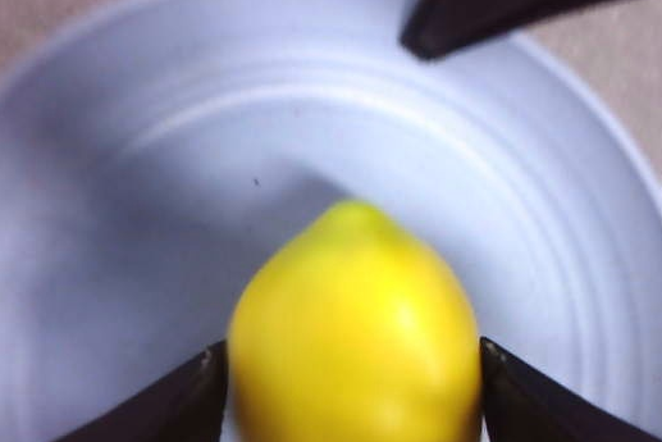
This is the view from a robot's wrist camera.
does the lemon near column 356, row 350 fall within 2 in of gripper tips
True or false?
true
